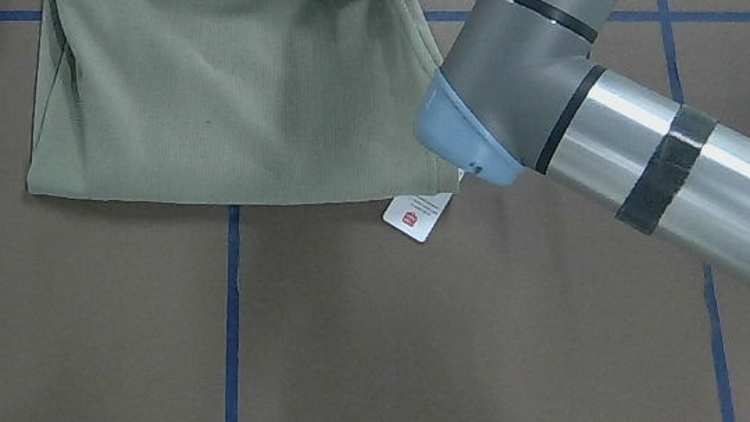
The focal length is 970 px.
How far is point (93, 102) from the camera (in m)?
0.819
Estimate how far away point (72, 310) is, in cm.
80.2
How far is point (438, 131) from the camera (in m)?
0.595
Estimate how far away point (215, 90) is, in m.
0.842
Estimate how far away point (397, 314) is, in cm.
80.2
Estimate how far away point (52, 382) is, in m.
0.783
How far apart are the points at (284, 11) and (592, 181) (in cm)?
38.3
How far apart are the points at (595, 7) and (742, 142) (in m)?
0.111
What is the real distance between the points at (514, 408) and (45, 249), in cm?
40.7
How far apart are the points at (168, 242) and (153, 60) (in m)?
0.159
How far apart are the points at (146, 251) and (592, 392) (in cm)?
38.2
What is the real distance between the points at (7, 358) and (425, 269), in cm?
35.2
